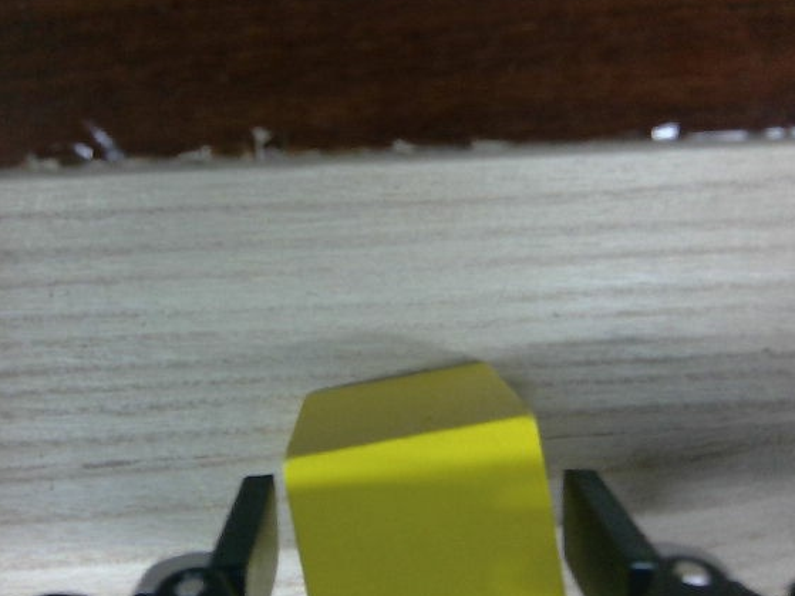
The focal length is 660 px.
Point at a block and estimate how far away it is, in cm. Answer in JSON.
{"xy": [417, 490], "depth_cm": 12.4}
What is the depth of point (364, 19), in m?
0.084
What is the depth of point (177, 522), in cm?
17.7
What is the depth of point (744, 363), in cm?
17.6
